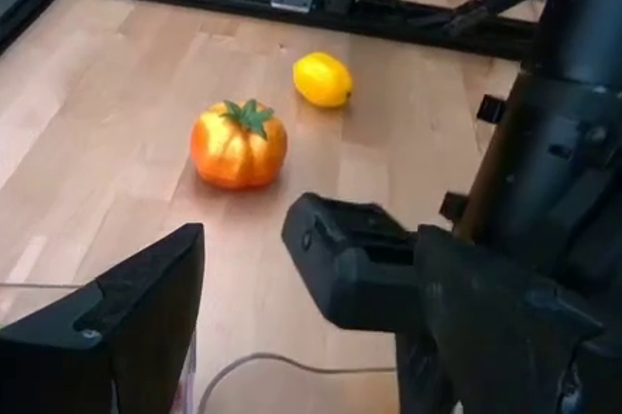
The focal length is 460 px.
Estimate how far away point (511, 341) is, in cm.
7.1
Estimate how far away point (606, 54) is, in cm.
13.5
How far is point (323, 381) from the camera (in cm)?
30.0
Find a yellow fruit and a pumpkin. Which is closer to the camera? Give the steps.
Yellow fruit: pixel (321, 73), depth ~ 45.9 cm
Pumpkin: pixel (238, 142), depth ~ 36.6 cm
Comparison: 36.6 < 45.9
Answer: pumpkin
